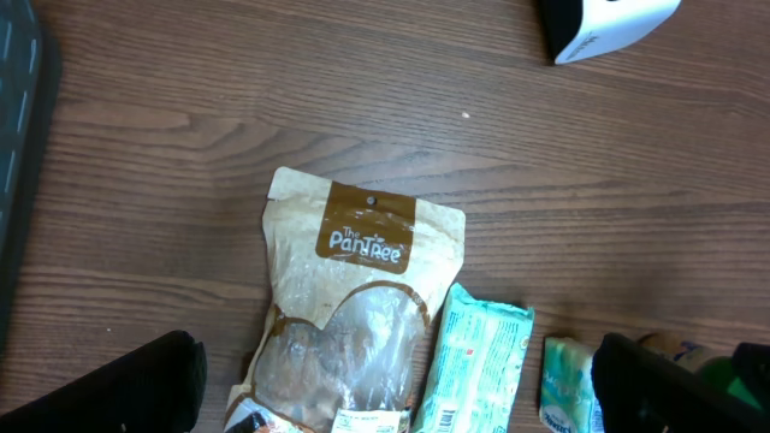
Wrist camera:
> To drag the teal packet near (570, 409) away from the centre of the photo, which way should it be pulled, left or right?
right
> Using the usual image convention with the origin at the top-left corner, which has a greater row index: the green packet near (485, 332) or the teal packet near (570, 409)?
the teal packet
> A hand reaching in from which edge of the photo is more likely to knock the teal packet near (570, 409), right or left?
right
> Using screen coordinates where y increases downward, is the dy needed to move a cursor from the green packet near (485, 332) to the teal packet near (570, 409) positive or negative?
positive
